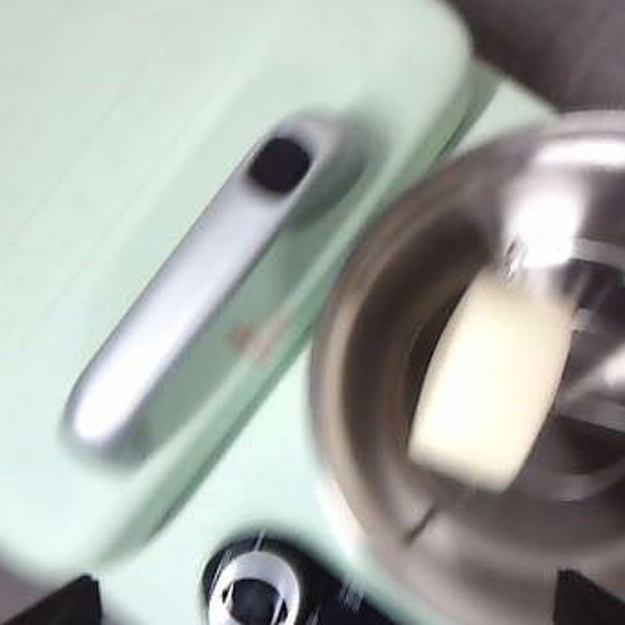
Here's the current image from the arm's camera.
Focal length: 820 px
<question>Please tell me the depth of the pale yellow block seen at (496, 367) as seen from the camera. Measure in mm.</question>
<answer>231</answer>
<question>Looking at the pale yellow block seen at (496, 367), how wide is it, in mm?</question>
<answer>36</answer>
